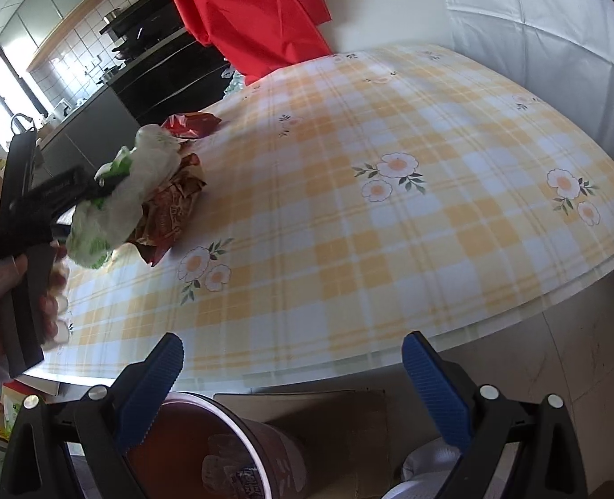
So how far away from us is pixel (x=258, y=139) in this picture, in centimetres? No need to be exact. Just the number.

35

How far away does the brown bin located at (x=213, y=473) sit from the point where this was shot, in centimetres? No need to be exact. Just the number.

34

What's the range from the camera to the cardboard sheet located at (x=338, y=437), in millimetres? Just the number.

423

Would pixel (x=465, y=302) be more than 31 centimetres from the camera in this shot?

no

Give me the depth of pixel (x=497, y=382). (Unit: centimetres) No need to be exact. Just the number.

46

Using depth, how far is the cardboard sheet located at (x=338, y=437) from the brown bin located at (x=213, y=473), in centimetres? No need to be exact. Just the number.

24

